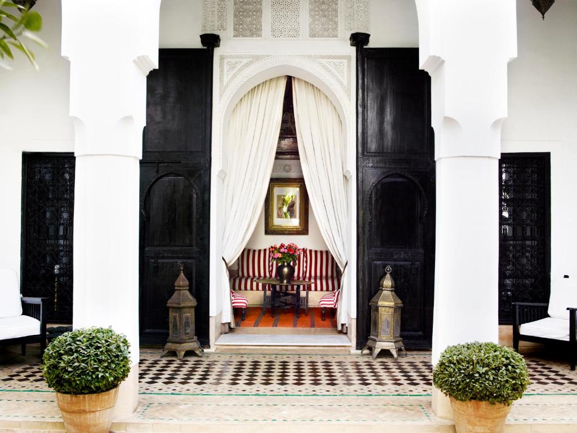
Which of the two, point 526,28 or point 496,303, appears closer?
point 496,303

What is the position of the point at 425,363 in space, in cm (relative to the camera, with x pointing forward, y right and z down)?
(655, 156, 168)

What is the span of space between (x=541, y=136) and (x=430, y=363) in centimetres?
317

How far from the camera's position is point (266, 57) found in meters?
7.18

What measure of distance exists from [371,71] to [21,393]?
5.21 m

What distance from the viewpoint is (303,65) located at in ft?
23.5

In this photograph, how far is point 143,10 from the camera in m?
4.79

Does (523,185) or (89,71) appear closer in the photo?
(89,71)

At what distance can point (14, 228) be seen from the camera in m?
7.38

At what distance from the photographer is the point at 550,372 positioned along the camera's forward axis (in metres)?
6.20

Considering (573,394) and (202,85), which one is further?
(202,85)

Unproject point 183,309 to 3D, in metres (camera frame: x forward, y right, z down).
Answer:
(6.73, -1.23, 1.08)

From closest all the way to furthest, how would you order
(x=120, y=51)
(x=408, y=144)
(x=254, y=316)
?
(x=120, y=51), (x=408, y=144), (x=254, y=316)

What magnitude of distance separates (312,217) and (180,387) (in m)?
5.40

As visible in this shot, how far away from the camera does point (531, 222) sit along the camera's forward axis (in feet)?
23.8

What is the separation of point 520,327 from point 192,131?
15.0 ft

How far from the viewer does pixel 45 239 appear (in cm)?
745

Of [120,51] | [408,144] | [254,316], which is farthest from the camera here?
[254,316]

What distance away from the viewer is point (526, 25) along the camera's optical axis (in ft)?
23.9

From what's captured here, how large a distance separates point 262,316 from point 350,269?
220 cm

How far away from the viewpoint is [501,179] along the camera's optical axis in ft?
23.8

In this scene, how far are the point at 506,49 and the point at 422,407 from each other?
3.08m

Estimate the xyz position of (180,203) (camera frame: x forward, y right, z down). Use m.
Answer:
(7.20, -1.35, -0.17)
